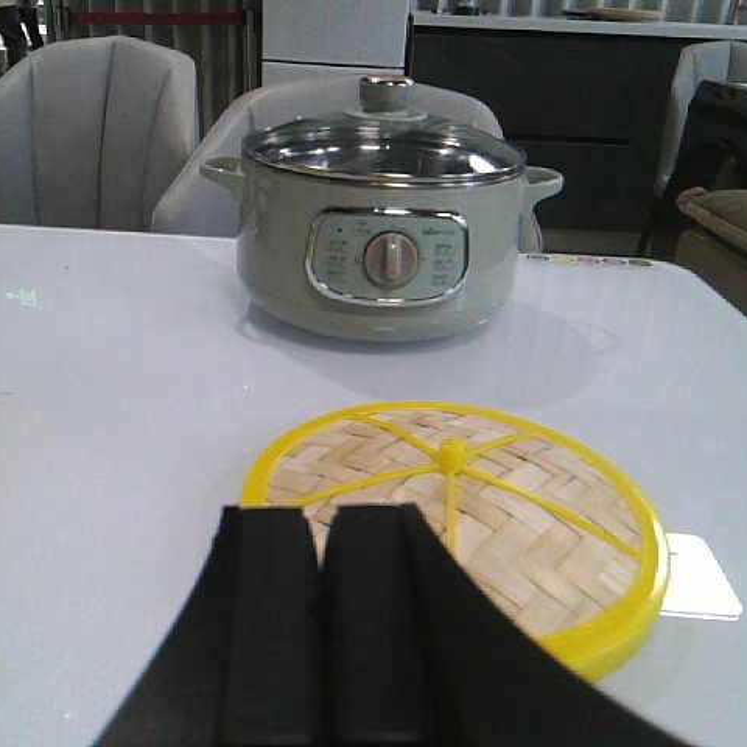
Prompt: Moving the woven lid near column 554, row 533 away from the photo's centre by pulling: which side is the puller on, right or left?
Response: right

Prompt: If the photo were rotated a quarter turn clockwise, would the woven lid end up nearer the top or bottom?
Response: bottom

